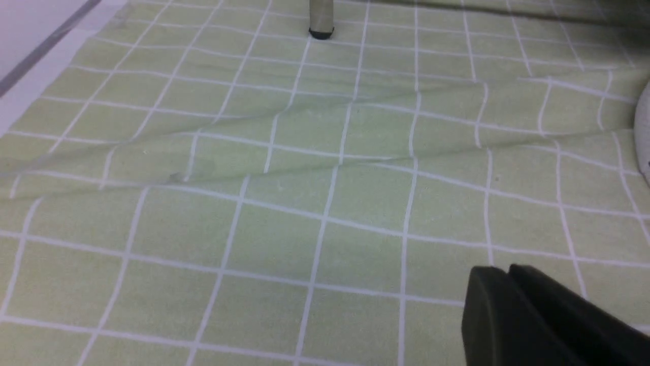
Compute the depth of the point at <352, 243> in camera coordinates. Use a full sentence. Answer: The distance from the camera to the point at <352, 243> is 10.4 inches.
The point at <460, 124> farther than the point at <221, 237> by? Use a full sentence. Answer: Behind the point at <221, 237>, at a greater camera distance, sits the point at <460, 124>, by 3.1 inches.
Tell me: the point at <513, 321> or the point at <312, 37>, which is nearer the camera? Use a full sentence. Answer: Out of the point at <513, 321> and the point at <312, 37>, closest to the camera is the point at <513, 321>.
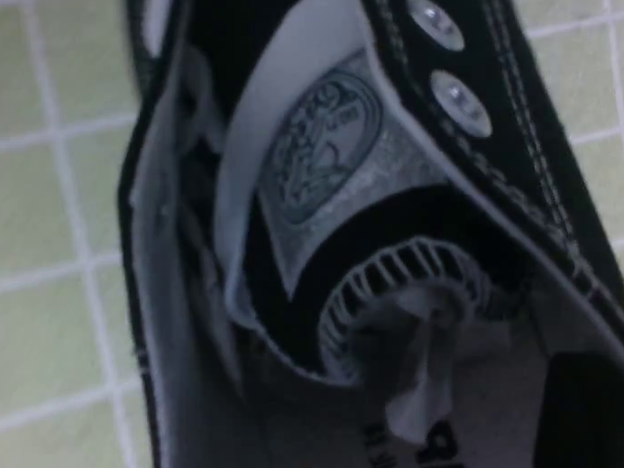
Compute the depth of the point at <22, 64> in camera coordinates. Use a full sentence. Answer: The distance from the camera to the point at <22, 64> is 9.5 inches.
Tell me: the point at <606, 151> or the point at <40, 155>, which is nearer the camera? Use a full sentence. Answer: Out of the point at <606, 151> and the point at <40, 155>, closest to the camera is the point at <40, 155>.
